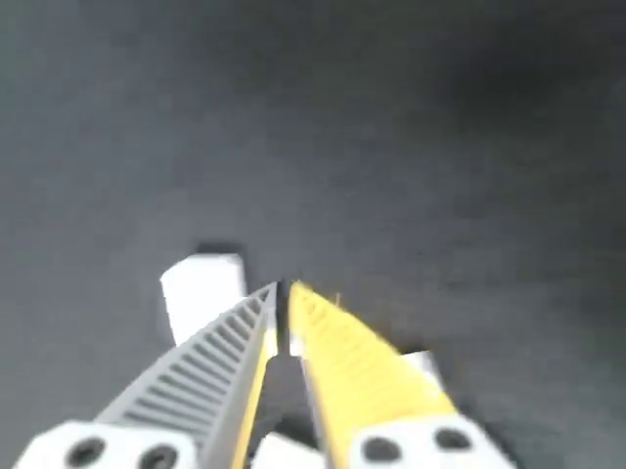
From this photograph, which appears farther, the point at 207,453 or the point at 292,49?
the point at 292,49

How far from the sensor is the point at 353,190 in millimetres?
203

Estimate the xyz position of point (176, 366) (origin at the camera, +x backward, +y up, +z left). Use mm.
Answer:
(-93, -29, 26)

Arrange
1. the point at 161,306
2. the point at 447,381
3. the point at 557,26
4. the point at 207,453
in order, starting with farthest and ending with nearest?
1. the point at 161,306
2. the point at 447,381
3. the point at 557,26
4. the point at 207,453

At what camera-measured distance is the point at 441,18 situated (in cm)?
17.4

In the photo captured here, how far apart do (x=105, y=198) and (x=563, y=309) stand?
0.23 meters

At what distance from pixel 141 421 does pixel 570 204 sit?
0.572 feet

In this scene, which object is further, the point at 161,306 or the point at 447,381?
the point at 161,306

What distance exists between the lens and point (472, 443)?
2.85 inches

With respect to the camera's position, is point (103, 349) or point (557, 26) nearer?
point (557, 26)

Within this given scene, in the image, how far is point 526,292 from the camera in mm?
193

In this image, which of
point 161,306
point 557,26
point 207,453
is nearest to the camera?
point 207,453

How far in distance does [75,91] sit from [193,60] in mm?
70

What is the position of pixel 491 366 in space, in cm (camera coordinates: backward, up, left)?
(-20.7, -6.4, -8.8)

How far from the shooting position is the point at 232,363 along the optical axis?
0.10m

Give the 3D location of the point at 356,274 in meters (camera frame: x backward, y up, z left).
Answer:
(-0.214, -0.022, -0.026)

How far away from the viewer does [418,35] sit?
0.584 feet

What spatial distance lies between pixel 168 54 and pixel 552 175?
17.6cm

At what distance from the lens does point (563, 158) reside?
175 mm

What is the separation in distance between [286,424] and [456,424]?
7.75 inches

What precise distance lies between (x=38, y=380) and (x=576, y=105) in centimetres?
34.9

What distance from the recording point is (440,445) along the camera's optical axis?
75mm

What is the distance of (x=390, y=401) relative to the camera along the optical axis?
0.279 feet
